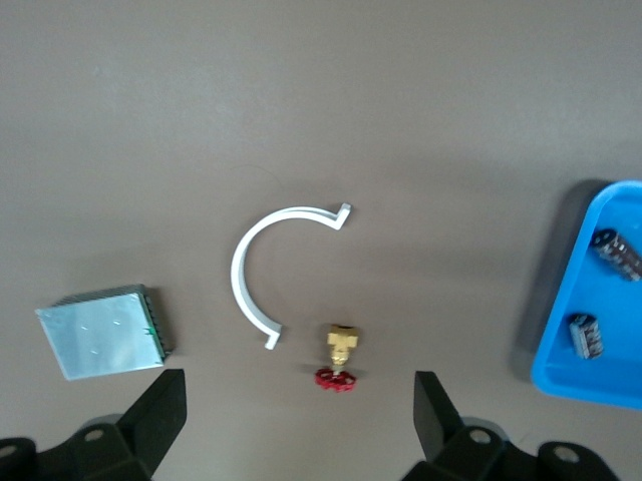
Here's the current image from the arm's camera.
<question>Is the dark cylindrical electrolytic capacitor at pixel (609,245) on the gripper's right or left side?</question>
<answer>right</answer>
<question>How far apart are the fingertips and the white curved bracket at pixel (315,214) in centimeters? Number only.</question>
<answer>28</answer>
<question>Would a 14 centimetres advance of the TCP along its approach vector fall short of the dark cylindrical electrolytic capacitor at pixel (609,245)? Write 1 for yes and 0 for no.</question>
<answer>1</answer>
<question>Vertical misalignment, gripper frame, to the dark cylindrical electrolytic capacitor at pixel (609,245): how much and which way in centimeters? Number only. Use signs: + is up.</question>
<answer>+4</answer>
